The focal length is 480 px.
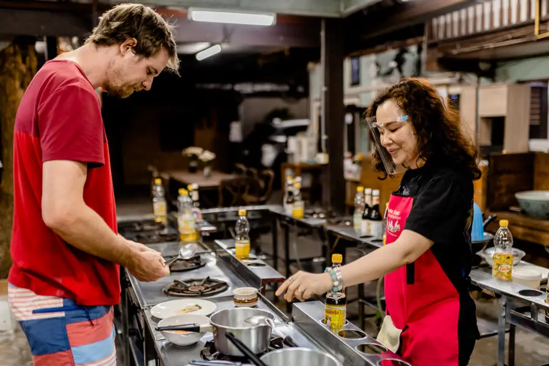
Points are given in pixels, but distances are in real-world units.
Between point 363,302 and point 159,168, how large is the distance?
12.6m

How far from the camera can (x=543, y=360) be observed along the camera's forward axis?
3637mm

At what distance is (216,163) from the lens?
15281 millimetres

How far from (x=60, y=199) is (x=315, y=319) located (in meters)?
1.02

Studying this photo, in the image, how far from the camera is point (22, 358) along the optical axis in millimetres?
3736

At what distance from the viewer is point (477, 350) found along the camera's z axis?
3770mm

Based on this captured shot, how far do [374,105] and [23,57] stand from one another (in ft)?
14.7

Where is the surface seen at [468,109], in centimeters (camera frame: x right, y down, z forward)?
(258, -98, 642)

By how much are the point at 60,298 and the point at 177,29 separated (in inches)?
184

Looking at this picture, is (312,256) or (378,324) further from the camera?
(312,256)

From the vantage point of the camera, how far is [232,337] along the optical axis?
4.43 feet

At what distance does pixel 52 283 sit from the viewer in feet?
4.55

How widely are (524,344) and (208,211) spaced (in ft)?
9.99

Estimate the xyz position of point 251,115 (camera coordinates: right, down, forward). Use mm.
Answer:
(-723, -2129, 15250)

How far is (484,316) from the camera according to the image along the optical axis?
4.43m

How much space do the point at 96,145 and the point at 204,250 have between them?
2.00 meters

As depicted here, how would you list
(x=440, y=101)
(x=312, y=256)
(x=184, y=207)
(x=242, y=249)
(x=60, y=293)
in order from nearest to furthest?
(x=60, y=293)
(x=440, y=101)
(x=242, y=249)
(x=184, y=207)
(x=312, y=256)

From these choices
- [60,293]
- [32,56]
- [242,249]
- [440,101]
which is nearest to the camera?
[60,293]

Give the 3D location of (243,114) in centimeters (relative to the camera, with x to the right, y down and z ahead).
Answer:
(-99, -214, 1521)

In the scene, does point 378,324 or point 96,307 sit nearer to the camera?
point 96,307

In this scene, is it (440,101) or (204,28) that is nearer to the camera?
(440,101)

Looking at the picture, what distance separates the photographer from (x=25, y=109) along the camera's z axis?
4.46ft

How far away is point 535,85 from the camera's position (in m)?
6.73
